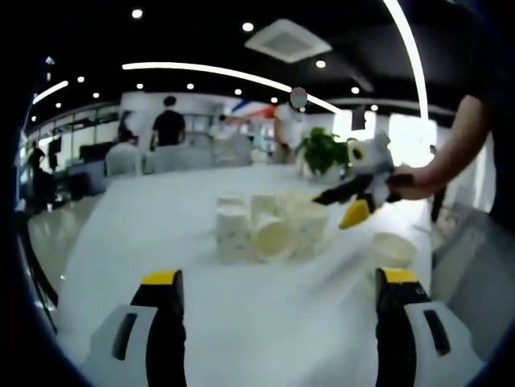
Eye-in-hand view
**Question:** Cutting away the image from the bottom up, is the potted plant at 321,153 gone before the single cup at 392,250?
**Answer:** No.

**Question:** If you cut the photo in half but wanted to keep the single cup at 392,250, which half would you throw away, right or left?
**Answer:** Left.

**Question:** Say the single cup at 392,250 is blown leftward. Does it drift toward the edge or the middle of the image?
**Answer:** The middle.

